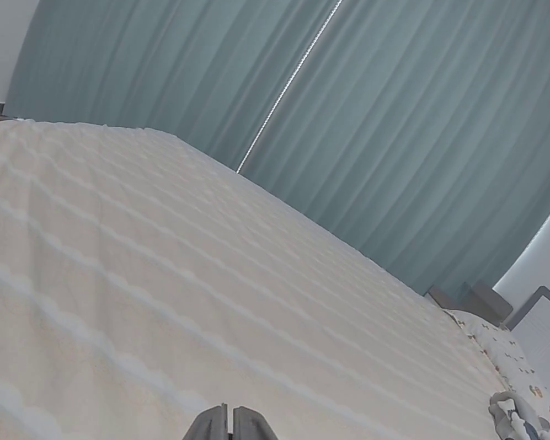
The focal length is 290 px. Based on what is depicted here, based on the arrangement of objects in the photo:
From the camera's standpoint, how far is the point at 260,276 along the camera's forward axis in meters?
0.454

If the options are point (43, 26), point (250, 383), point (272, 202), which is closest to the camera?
point (250, 383)

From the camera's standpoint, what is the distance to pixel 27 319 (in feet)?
0.508

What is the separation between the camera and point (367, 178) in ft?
4.867

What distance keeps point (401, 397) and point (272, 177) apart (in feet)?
4.045

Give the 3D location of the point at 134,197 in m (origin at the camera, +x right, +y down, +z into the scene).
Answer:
(-0.231, -0.042, 0.442)

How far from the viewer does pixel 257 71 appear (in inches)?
53.69

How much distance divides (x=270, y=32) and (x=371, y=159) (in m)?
0.801

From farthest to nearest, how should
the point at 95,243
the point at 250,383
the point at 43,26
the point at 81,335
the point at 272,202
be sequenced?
1. the point at 43,26
2. the point at 272,202
3. the point at 95,243
4. the point at 250,383
5. the point at 81,335

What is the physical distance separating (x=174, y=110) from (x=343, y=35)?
36.39 inches

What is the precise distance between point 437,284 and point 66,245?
1.900 metres

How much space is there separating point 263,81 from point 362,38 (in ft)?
1.737

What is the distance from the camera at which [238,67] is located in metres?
1.361

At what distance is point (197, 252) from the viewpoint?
40.4 cm

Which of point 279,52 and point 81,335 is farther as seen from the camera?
point 279,52

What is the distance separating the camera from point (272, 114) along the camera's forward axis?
55.78 inches

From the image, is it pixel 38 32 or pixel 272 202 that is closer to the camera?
pixel 272 202

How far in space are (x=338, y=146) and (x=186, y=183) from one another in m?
0.981

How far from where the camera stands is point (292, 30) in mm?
1306

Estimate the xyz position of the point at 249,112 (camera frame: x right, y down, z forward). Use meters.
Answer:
(-0.119, -0.540, 1.416)

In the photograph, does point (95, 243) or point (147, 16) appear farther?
point (147, 16)

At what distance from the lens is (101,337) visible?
0.187 metres

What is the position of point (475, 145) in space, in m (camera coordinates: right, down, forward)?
(1.078, -0.422, 1.406)
